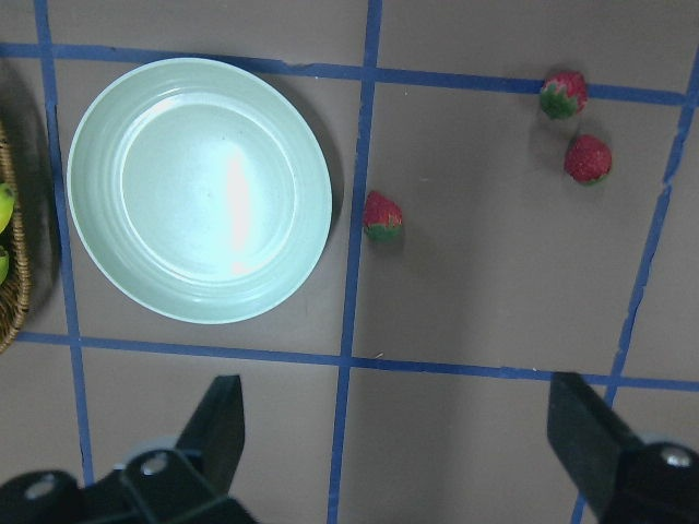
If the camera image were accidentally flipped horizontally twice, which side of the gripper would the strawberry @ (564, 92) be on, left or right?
right

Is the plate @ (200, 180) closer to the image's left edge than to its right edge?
yes

